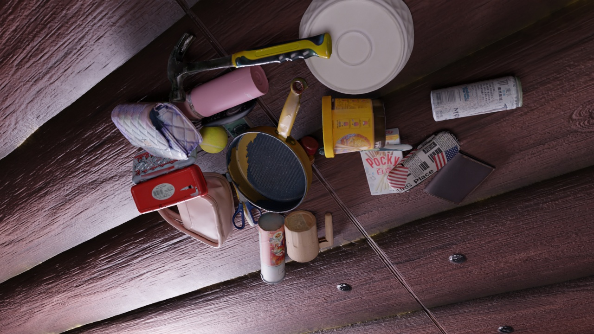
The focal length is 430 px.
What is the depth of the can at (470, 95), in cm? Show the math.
Edges: (431, 105), (521, 90)
Physical span across the view ≈ 16.5 cm
Apparent span = √((521 - 431)² + (105 - 90)²) = 91 px
Depth = focal length × physical span / apparent span = 430 × 16.5 / 91 = 78.0 cm
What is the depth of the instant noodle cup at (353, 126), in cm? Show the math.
Edges: (322, 126), (385, 126)
Physical span across the view ≈ 12.1 cm
Apparent span = 385 - 322 = 63 px
Depth = focal length × physical span / apparent span = 430 × 12.1 / 63 = 82.6 cm
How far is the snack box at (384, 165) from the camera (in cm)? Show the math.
Edges: (386, 130), (397, 193)
Physical span across the view ≈ 13.7 cm
Apparent span = √((397 - 386)² + (193 - 130)²) = 64 px
Depth = focal length × physical span / apparent span = 430 × 13.7 / 64 = 92.0 cm
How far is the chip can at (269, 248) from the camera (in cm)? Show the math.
Edges: (270, 212), (273, 284)
Physical span across the view ≈ 19.1 cm
Apparent span = √((273 - 270)² + (284 - 212)²) = 72 px
Depth = focal length × physical span / apparent span = 430 × 19.1 / 72 = 114.1 cm
